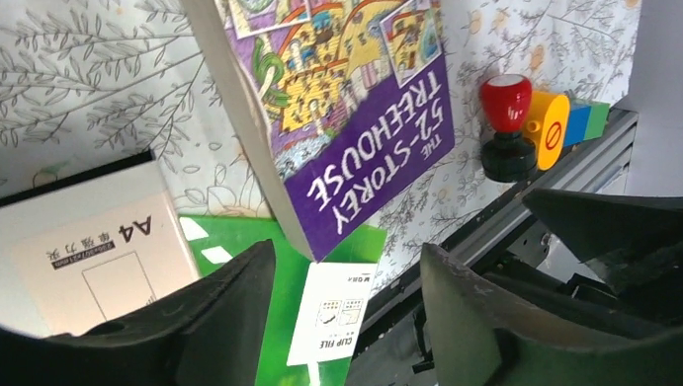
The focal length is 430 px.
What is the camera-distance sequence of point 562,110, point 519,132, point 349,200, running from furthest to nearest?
point 562,110
point 519,132
point 349,200

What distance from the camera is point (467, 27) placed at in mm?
287

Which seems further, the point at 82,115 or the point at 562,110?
the point at 562,110

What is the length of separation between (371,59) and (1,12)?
0.15 meters

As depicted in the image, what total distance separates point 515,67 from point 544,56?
42mm

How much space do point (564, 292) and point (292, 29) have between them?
310 mm

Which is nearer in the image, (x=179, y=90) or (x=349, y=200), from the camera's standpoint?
(x=179, y=90)

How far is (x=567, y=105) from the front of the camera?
13.50 inches

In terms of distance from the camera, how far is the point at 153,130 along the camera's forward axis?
0.613 feet

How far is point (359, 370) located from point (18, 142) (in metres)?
0.27

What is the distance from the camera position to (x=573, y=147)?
0.46 m

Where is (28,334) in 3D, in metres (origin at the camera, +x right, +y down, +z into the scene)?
(-0.122, 0.055, 0.167)

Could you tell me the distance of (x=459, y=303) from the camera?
96 mm

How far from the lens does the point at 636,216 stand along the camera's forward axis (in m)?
0.22

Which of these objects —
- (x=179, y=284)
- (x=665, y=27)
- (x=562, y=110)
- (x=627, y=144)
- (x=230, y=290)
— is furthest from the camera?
(x=627, y=144)

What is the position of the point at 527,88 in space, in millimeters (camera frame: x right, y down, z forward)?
(130, -73, 294)

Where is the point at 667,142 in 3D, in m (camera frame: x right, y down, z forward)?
(0.408, -0.063, 0.517)

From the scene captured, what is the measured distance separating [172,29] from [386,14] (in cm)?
10.2

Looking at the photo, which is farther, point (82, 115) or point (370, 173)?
point (370, 173)

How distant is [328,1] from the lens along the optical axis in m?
0.19

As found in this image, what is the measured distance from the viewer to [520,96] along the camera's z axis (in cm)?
29.4

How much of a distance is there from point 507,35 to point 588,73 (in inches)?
6.14

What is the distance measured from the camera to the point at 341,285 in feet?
0.89
